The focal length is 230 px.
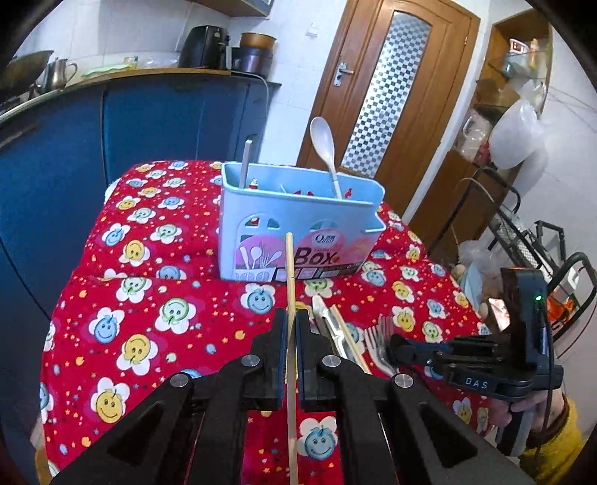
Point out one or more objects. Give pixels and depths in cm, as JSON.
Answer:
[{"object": "single wooden chopstick", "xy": [290, 299], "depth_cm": 12.8}]

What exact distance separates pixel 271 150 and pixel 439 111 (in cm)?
122.8

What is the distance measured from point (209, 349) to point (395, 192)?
161.7cm

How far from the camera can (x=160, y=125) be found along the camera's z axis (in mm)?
592

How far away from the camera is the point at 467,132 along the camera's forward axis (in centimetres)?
88.3

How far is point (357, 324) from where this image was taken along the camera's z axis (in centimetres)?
23.7

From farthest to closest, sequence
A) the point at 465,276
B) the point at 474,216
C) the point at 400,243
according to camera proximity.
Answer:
1. the point at 474,216
2. the point at 465,276
3. the point at 400,243

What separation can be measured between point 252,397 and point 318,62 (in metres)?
1.655

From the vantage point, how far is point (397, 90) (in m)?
1.071

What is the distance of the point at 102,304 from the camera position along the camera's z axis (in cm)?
16.5

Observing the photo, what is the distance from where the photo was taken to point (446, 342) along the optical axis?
0.195 metres

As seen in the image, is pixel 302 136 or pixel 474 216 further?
pixel 302 136

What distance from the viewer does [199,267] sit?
0.850 feet

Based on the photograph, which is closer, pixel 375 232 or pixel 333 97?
pixel 375 232

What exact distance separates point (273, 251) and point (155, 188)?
0.868ft

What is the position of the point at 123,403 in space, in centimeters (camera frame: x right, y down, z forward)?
(-13.3, 11.5, 11.5)

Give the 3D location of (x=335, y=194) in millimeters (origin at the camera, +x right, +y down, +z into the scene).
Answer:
(49, -70, 255)

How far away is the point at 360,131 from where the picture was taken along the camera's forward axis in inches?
52.03
